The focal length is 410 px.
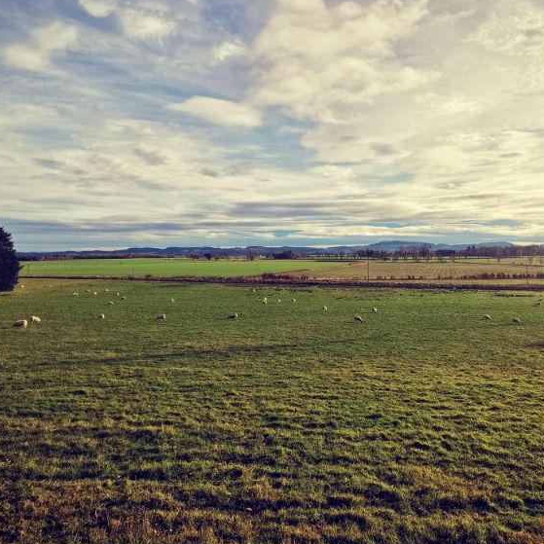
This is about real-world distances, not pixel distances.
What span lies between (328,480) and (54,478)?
239 inches

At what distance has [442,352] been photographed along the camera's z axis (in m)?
21.4

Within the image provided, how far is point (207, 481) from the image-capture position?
9271mm

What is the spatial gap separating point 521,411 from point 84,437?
13.2 meters

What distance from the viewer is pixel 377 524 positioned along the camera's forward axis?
7460 millimetres

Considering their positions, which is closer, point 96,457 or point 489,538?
point 489,538

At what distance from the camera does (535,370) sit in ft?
58.2

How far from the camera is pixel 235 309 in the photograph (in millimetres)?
39792

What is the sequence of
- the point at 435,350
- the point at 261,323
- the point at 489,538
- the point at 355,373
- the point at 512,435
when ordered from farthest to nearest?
the point at 261,323, the point at 435,350, the point at 355,373, the point at 512,435, the point at 489,538

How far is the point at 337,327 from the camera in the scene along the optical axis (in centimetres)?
2956

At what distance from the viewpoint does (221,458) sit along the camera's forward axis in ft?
33.7

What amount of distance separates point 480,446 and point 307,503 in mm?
5220

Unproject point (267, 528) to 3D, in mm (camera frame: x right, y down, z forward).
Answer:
(-57, 4616, 7502)

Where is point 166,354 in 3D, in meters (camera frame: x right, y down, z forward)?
(-5.30, 4.27, 21.83)

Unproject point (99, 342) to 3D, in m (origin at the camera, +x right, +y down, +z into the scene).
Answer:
(-9.97, 4.13, 25.25)

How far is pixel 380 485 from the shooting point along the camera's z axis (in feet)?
28.8

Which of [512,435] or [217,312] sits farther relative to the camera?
[217,312]

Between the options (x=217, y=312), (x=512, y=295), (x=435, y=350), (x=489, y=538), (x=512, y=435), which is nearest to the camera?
(x=489, y=538)

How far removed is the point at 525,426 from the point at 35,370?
19040mm

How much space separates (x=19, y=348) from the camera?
2323cm

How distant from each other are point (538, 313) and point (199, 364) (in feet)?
102

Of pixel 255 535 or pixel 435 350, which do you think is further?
pixel 435 350

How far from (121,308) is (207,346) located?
66.8 feet
